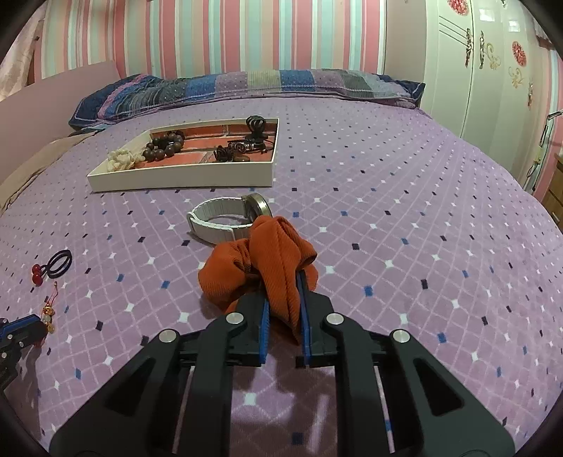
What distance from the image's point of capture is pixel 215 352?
0.06m

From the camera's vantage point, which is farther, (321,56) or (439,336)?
(321,56)

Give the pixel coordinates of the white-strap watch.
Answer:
(225, 219)

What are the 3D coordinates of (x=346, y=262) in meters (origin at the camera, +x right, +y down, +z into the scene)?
(0.056, 0.033, 0.177)

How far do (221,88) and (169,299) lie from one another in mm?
1076

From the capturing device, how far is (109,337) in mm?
110

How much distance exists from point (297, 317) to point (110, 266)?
193 mm

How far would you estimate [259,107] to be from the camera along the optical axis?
0.72 metres

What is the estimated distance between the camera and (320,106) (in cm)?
74.5

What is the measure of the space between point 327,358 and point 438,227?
224mm

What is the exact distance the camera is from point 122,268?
0.16m

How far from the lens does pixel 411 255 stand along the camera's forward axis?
17.6 centimetres

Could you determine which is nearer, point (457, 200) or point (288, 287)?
point (288, 287)

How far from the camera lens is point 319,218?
0.743 ft

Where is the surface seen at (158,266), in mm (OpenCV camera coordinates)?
(-109, 38, 169)

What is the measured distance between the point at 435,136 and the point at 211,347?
77.6 cm

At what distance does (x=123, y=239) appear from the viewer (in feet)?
0.64

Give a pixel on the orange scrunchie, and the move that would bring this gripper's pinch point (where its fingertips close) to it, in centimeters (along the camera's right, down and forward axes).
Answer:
[267, 267], offset (-0.7, -1.7, -3.6)
